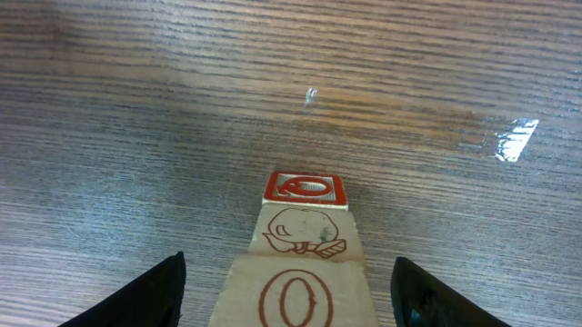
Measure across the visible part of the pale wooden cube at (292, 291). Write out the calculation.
Physical span ≈ 2.9 cm
Edges: (223, 291), (368, 291)
Span in the image = 368 - 223 = 145 px
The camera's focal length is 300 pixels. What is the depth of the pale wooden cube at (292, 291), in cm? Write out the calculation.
Depth = focal length × physical span / span in the image = 300 × 2.9 / 145 = 6.0 cm
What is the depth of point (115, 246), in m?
0.148
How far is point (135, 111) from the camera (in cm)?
12.5
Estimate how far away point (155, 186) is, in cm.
13.6
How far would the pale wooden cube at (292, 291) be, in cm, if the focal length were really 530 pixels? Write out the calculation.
Depth = focal length × physical span / span in the image = 530 × 2.9 / 145 = 10.6 cm
